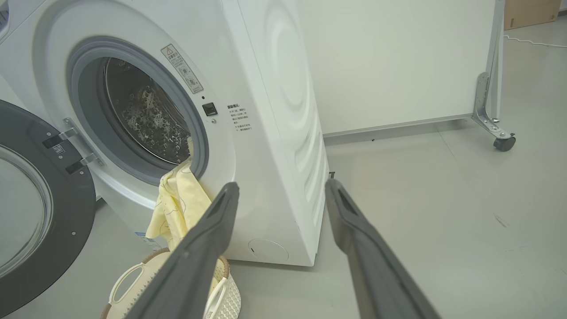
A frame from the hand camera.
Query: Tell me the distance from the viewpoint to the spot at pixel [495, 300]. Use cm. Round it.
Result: The spot at pixel [495, 300] sits about 45cm away.
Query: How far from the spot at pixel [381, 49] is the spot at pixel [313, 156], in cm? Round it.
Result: It's about 54cm.
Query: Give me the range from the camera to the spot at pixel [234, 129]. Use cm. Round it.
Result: Around 38cm.
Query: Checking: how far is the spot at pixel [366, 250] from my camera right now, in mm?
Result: The spot at pixel [366, 250] sits about 74mm away.
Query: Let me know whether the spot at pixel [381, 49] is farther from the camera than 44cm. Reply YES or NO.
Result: YES
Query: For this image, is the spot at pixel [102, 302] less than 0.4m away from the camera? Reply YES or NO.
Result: NO
